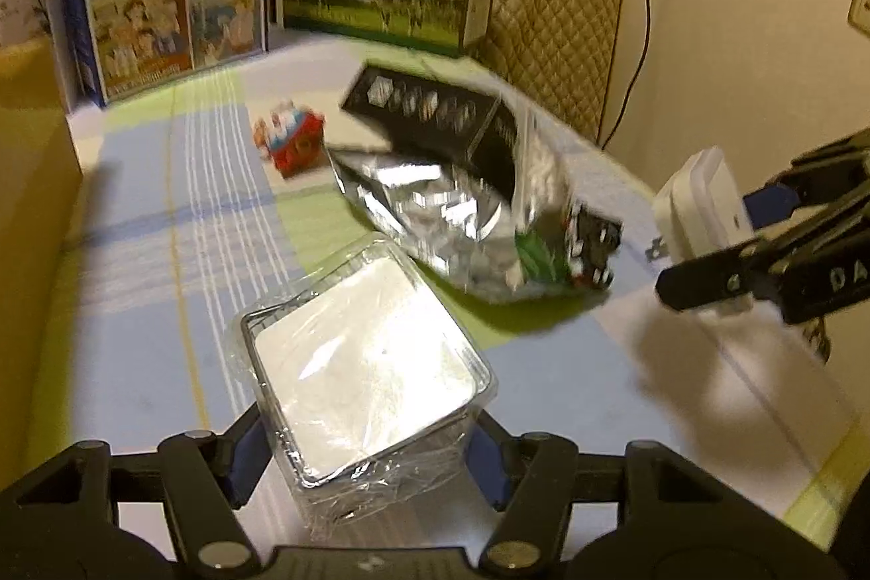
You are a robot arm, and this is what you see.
Input: For my lab report, what is the width of the small red toy?
Output: I'd put it at 51 mm.
Input: closest to cam between the black box near 436,115 and the picture box near 171,20?
Output: Should be the black box.
Input: From where this photo was taken, how far away is the night light?
Output: The night light sits about 157 mm away.
